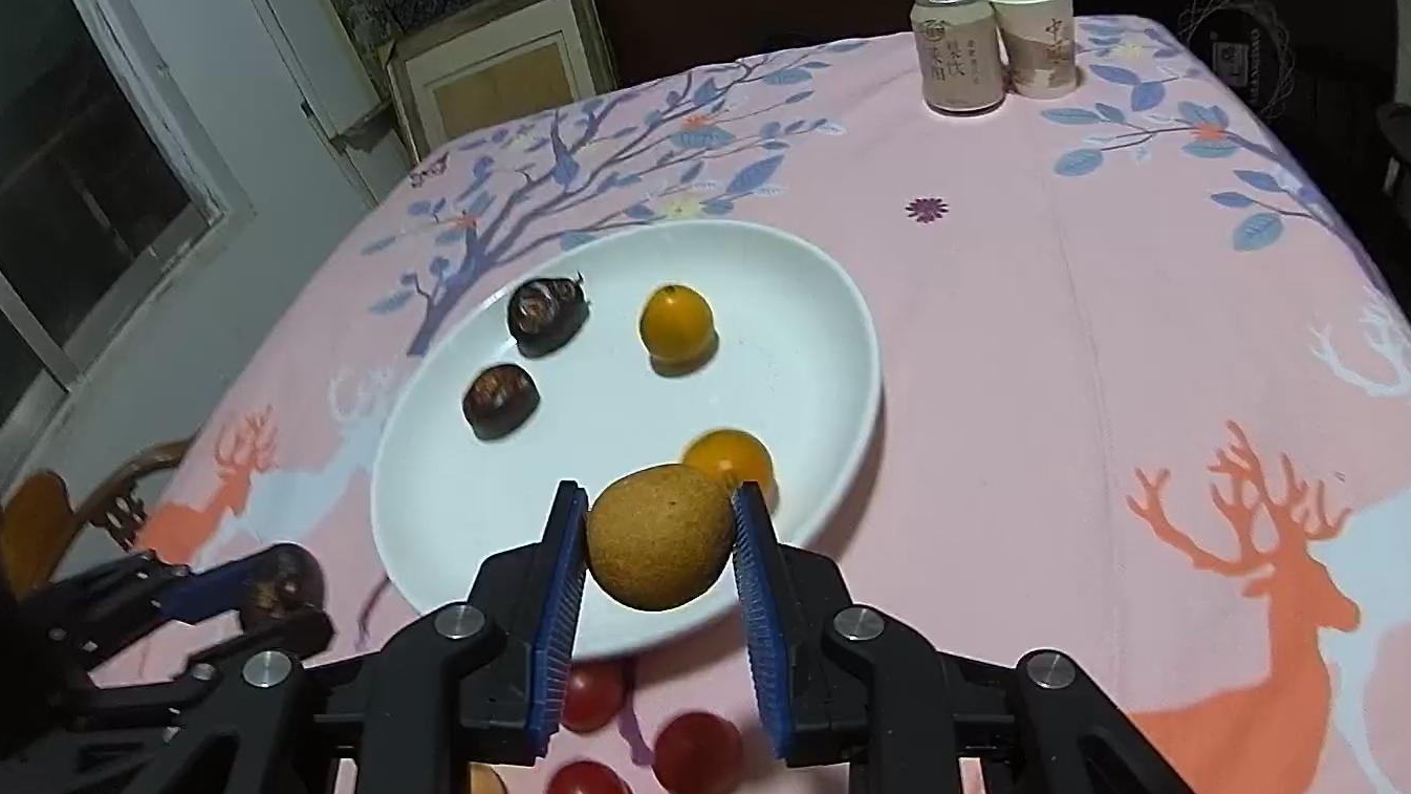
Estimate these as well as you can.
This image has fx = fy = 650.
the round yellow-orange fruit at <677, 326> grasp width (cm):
4
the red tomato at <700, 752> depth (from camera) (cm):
17
